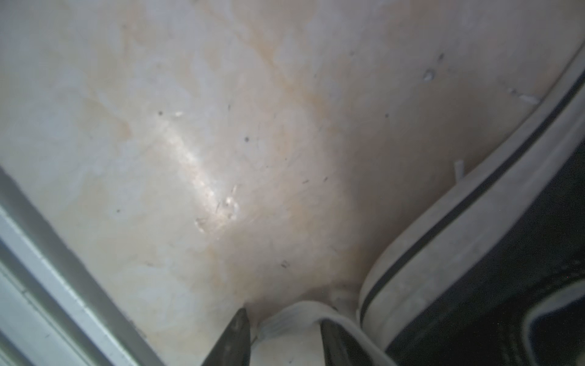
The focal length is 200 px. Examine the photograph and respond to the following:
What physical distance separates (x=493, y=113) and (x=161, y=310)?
0.527ft

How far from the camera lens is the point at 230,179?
82 millimetres

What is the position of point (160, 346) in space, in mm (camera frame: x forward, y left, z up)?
(95, 60, -66)

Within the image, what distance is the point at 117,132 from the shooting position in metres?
0.077

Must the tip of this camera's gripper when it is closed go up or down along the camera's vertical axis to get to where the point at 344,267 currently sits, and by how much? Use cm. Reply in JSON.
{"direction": "up", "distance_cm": 2.0}

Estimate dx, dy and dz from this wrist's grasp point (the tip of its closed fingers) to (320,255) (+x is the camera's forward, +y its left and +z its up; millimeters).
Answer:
(-5, -13, 25)

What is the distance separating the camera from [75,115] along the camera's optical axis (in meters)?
0.075

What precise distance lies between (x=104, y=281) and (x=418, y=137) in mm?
144

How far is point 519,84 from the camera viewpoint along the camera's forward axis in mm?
81

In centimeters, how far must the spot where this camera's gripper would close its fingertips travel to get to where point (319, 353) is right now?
2.3

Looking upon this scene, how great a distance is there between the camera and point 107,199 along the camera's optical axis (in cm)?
8.2

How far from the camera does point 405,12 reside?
0.242ft

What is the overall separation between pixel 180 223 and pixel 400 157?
94 mm

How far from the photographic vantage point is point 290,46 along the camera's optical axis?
74 millimetres

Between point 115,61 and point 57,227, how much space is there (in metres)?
0.066

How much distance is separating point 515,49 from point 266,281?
131 mm

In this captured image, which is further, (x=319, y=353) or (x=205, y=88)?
(x=319, y=353)

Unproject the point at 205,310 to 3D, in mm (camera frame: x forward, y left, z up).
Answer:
(93, 38, -49)

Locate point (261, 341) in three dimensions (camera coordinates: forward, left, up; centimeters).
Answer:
(9.3, 1.2, -6.2)

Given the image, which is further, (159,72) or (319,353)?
(319,353)

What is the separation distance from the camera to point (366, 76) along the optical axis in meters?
0.078

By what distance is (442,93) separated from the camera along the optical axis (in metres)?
0.080

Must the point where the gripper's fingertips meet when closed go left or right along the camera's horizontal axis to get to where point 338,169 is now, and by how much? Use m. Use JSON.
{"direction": "right", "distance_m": 0.020}

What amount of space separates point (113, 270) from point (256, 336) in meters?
0.068
